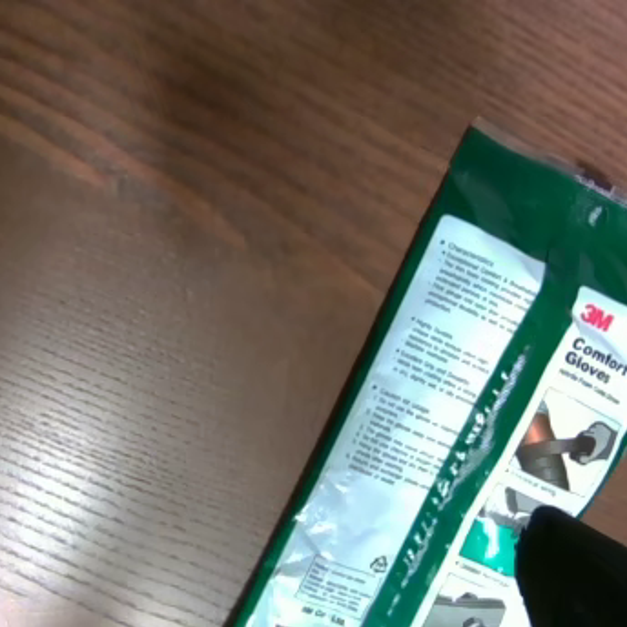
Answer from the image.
the packet @ 549,294 offset left or right of the fingertips	Right by 13 cm.
jaw tips to the packet @ 549,294 forward along the gripper's pointing direction	17 cm.
